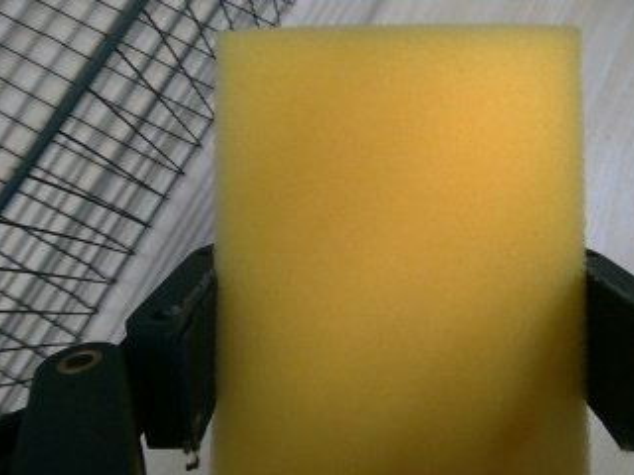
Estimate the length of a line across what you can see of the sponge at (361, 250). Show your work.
Physical size: about 6.4 cm
Edges: (216, 250), (583, 250)
Size in pixels = 583 - 216 = 367 px
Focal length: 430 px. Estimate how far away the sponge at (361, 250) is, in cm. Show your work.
Depth = focal length * physical size / size in pixels = 430 * 6.4 / 367 = 7.5 cm
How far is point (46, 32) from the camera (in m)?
0.192
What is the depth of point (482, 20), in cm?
19.7
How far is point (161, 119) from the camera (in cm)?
18.7
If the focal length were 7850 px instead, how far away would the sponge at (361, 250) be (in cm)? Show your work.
Depth = focal length * physical size / size in pixels = 7850 * 6.4 / 367 = 136.9 cm
